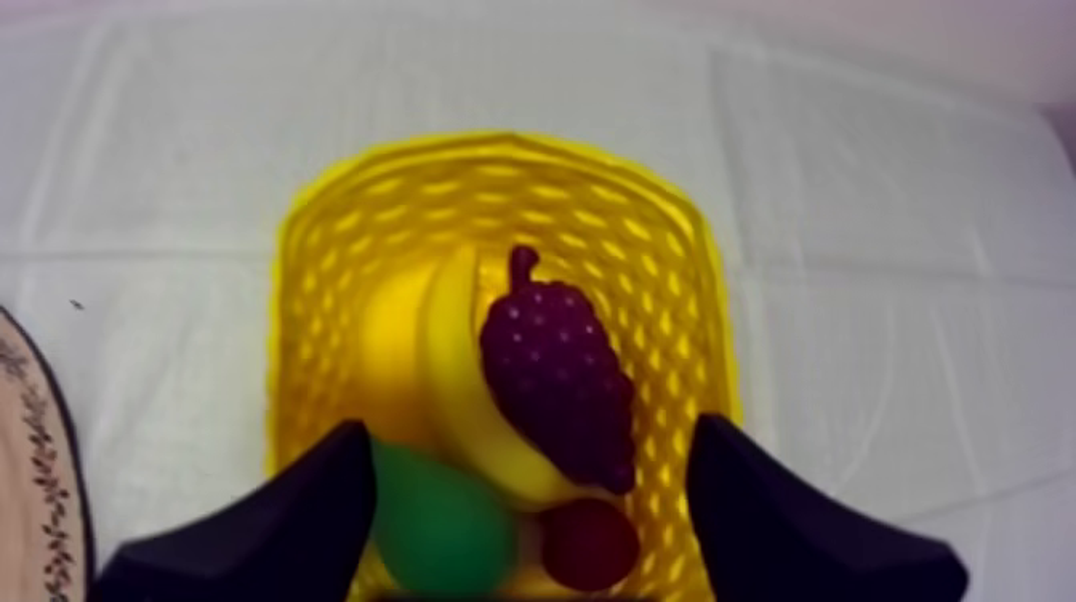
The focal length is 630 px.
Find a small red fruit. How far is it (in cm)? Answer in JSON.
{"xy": [590, 541], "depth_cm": 26.9}
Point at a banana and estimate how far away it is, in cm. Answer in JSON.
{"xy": [457, 361], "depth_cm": 28.4}
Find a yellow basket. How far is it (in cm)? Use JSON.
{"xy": [481, 154], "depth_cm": 25.6}
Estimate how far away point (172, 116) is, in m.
0.336
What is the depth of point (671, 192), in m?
0.261
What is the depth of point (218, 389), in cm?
29.6
